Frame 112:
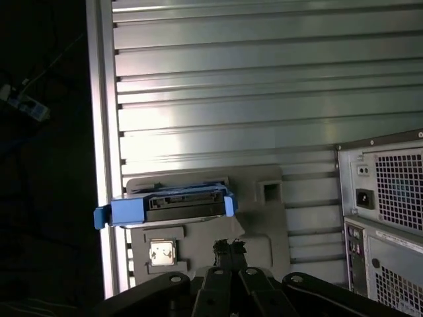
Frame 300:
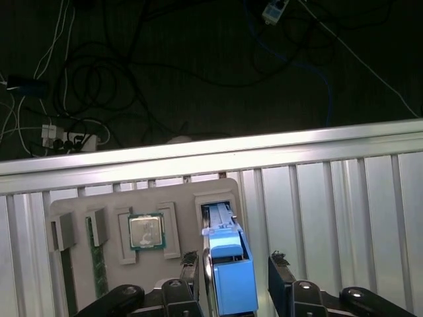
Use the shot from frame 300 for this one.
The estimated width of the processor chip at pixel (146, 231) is 0.04 m.
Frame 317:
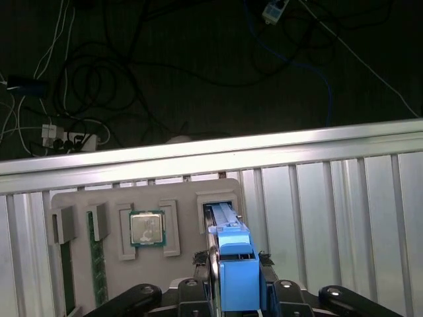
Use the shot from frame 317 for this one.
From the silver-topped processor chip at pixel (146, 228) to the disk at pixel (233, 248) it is 0.15 m.
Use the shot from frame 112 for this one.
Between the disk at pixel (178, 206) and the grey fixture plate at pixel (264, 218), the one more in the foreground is the disk.
